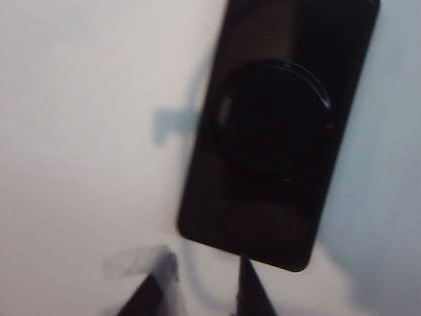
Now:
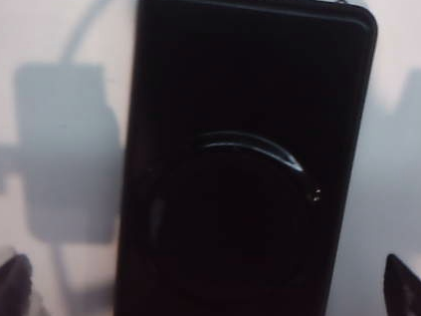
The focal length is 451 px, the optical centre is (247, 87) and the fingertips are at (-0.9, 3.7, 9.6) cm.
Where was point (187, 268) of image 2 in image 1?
[239, 147]
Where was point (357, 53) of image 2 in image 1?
[365, 17]
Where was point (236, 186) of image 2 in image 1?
[278, 95]
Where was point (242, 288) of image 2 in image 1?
[272, 166]
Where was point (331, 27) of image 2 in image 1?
out of view
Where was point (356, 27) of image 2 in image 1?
[365, 0]
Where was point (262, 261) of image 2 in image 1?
[288, 149]
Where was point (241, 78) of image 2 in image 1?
[290, 27]
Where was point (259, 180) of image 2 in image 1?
[294, 93]
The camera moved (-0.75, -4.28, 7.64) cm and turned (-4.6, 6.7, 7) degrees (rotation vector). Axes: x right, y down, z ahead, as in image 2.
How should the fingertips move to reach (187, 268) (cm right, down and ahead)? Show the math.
In image 1: (239, 147)
Lens distortion: small
Without the rotation = (239, 147) rotated by (4.6, -6.7, -7) degrees = (191, 115)
Shift in y = 115 − 268 = -153 px
Pixels from centre = 115 − 87 = 28 px
Depth = (focal length × move down − pixels from centre × move ahead) / shift = (451 × (-4.28) − 28 × 7.64) / (-153) = (-1930.28 − 213.92) / (-153) = -2144.2 / (-153) = 14.0 cm
Right of the camera = (x − centre x) × depth / focal length = (187 − 247) × 14.0 / 451 = -1.9 cm
Down from the camera = (y − centre y) × depth / focal length = (268 − 87) × 14.0 / 451 = 5.6 cm
From the fingertips = (right, down, depth) − fingertips = (-1.9, 5.6, 14.0) − (-0.9, 3.7, 9.6) = (-1.0, 1.9, 4.4) cm
Would the fingertips close on that exact spot? no
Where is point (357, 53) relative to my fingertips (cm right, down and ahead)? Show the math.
In image 1: (365, 17)
Lens distortion: small
Without the rotation = (365, 17) rotated by (4.6, -6.7, -7) degrees = (300, -29)
Shift in y = -29 − 53 = -82 px
Pixels from centre = -29 − 87 = -116 px
Depth = (focal length × move down − pixels from centre × move ahead) / shift = (451 × (-4.28) − (-116) × 7.64) / (-82) = (-1930.28 − (-886.24)) / (-82) = -1044.04 / (-82) = 12.7 cm
Right of the camera = (x − centre x) × depth / focal length = (357 − 247) × 12.7 / 451 = 3.1 cm
Down from the camera = (y − centre y) × depth / focal length = (53 − 87) × 12.7 / 451 = -1.0 cm
From the fingertips = (right, down, depth) − fingertips = (3.1, -1.0, 12.7) − (-0.9, 3.7, 9.6) = (4.0, -4.7, 3.1) cm
Would the fingertips close on that exact spot? no
